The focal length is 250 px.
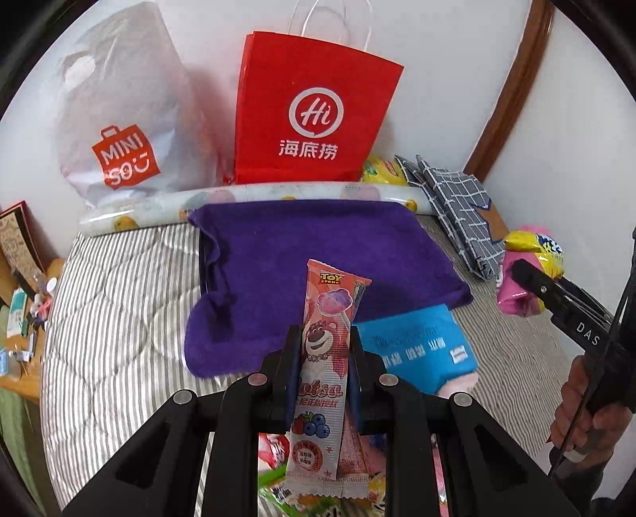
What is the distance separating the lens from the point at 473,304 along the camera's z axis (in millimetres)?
346

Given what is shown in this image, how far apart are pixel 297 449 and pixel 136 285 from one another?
0.880 feet

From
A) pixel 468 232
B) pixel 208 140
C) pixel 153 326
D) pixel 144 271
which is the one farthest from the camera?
pixel 468 232

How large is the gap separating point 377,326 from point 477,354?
0.20 m

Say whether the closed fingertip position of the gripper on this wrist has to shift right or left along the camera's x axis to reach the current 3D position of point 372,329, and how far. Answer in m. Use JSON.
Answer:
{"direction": "right", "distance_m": 0.043}

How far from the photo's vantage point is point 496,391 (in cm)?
24.5

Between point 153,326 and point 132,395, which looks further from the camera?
point 153,326

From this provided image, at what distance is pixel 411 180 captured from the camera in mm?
508

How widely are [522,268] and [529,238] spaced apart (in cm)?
3.1

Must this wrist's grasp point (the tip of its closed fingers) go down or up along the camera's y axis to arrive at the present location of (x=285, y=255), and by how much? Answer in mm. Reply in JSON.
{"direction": "up", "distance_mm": 55}

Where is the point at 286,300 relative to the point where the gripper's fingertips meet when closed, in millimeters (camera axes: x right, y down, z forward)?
(-41, -1, 138)

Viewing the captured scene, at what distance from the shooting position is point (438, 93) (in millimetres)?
423

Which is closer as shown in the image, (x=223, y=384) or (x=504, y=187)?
(x=223, y=384)

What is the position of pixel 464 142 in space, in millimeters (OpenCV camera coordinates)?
(419, -379, 563)

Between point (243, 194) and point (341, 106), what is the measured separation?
0.20m

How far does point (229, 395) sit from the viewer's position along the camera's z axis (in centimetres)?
6.5

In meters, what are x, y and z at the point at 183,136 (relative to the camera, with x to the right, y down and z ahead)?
(-0.181, -0.174, 0.244)

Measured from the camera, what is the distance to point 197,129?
0.27 metres

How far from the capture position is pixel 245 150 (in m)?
0.33

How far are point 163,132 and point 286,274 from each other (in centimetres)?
24.3

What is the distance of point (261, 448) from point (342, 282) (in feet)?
0.48

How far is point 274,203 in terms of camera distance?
1.092 feet

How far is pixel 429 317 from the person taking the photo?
229mm

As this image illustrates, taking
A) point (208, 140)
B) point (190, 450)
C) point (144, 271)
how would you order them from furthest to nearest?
point (208, 140) > point (144, 271) > point (190, 450)

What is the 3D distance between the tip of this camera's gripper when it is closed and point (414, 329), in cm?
12.1

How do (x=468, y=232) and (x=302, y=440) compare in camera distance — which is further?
(x=468, y=232)

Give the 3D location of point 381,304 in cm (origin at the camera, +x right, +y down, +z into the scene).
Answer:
(7.2, 4.2, 29.8)
